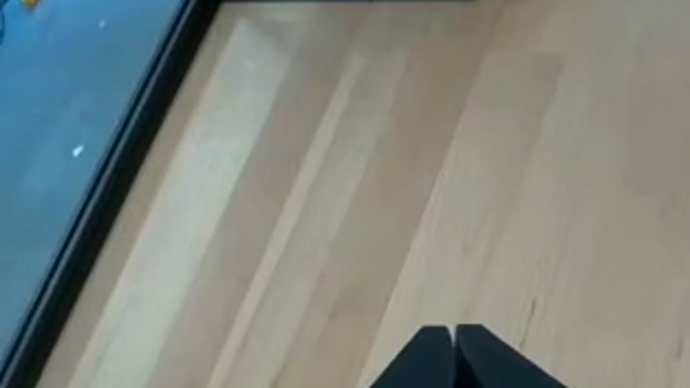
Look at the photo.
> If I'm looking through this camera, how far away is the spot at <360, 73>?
44.2 centimeters, roughly.
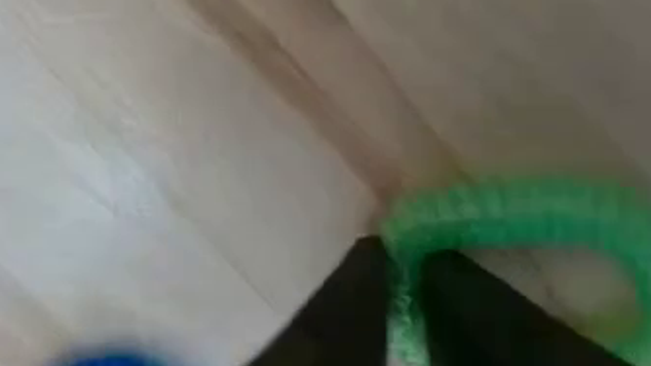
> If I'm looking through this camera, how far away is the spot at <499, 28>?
8.2 centimeters, roughly.
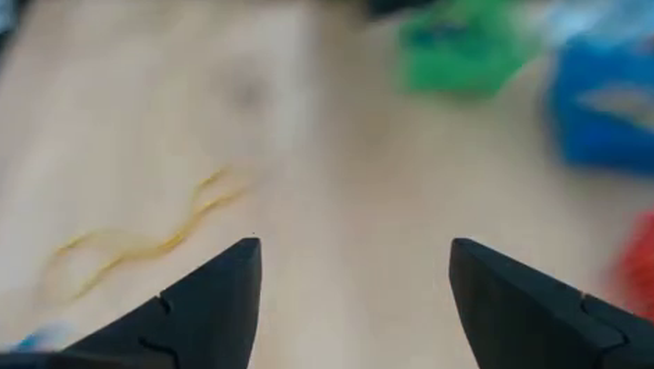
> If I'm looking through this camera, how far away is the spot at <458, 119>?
42.3 centimeters, roughly.
